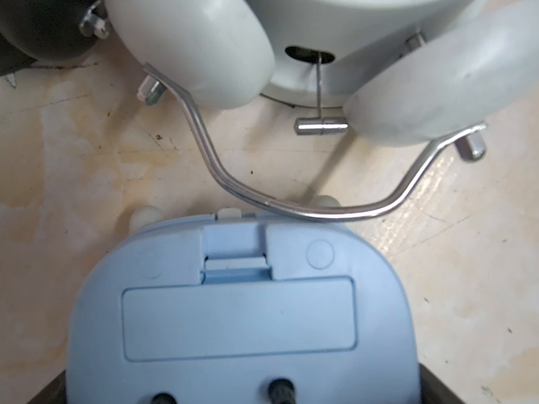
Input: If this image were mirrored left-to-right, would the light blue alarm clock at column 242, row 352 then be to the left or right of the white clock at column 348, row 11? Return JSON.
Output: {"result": "right"}
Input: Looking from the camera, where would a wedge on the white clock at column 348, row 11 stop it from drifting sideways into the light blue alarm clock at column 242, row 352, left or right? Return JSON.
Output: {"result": "left"}
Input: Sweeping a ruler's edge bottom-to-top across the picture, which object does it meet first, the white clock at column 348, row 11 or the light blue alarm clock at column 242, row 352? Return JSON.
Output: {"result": "the light blue alarm clock"}
